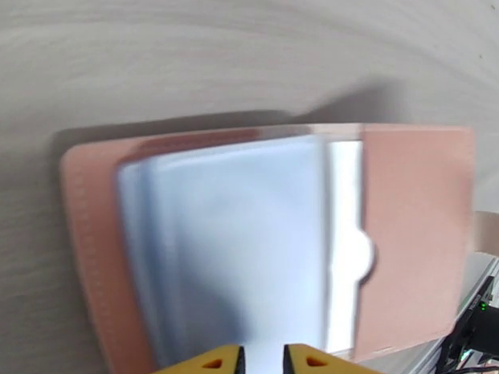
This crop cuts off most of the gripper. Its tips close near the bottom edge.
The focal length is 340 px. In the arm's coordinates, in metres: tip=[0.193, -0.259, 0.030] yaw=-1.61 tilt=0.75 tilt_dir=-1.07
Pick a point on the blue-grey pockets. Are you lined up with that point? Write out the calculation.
Blue-grey pockets: pixel (242, 242)
Where the gripper would land, going straight down: (216, 335)
Offset right in the picture: about 0.000 m
Offset up in the picture: about 0.037 m
Picture right, in the arm's axes = (cos(yaw), sin(yaw)) = (cos(-1.61), sin(-1.61)) = (-0.039, -0.999)
Picture up, in the arm's axes = (-sin(yaw), cos(yaw)) = (0.999, -0.039)
Move = offset right * picture right + offset up * picture up = 0.000 * (-0.039, -0.999) + 0.037 * (0.999, -0.039) = (0.037, -0.001) m
New position = tip + move = (0.193, -0.259) + (0.037, -0.001) = (0.230, -0.260) m
Length of the move = sqrt(0.037^2 + (-0.001)^2) = 0.037 m
Lined up (within 0.02 m)? 0.037 >= 0.02, so no
